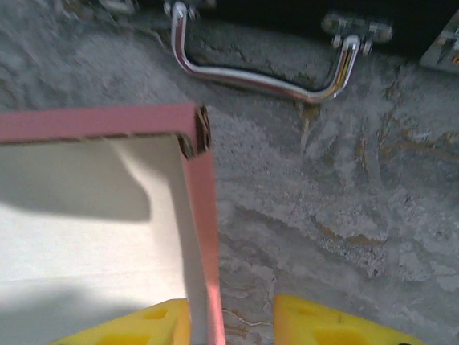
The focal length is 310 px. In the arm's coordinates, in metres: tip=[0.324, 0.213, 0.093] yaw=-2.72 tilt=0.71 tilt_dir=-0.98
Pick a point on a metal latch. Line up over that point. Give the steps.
Metal latch: pixel (456, 52)
Going straight down, the gripper lands at: (253, 295)
Gap right in the picture: about 0.105 m
Gap up in the picture: about 0.112 m
Picture right, in the arm's axes = (cos(yaw), sin(yaw)) = (cos(-2.72), sin(-2.72)) = (-0.912, -0.409)
Picture up, in the arm's axes = (-sin(yaw), cos(yaw)) = (0.409, -0.912)
Move = gap right * picture right + gap up * picture up = 0.105 * (-0.912, -0.409) + 0.112 * (0.409, -0.912) = (-0.050, -0.145) m
New position = tip + move = (0.324, 0.213) + (-0.050, -0.145) = (0.274, 0.068) m
Length of the move = sqrt((-0.050)^2 + (-0.145)^2) = 0.153 m
Lined up already (within 0.02 m)? 0.153 >= 0.02, so no
